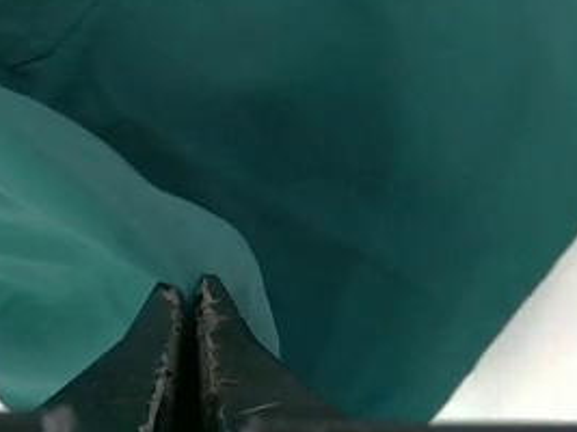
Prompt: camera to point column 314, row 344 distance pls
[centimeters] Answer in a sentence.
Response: Along the camera's viewing axis, point column 314, row 344 is 36.9 centimetres out.

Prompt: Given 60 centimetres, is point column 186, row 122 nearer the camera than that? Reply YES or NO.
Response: YES

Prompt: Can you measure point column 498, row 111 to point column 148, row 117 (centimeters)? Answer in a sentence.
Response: A straight line from point column 498, row 111 to point column 148, row 117 would be 15.7 centimetres long.

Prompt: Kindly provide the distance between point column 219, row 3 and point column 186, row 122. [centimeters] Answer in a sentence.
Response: The 3D distance between point column 219, row 3 and point column 186, row 122 comes to 6.0 centimetres.

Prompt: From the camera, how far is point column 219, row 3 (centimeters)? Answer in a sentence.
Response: Point column 219, row 3 sits 40.0 centimetres from the camera.

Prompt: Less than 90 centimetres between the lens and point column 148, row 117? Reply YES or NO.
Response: YES

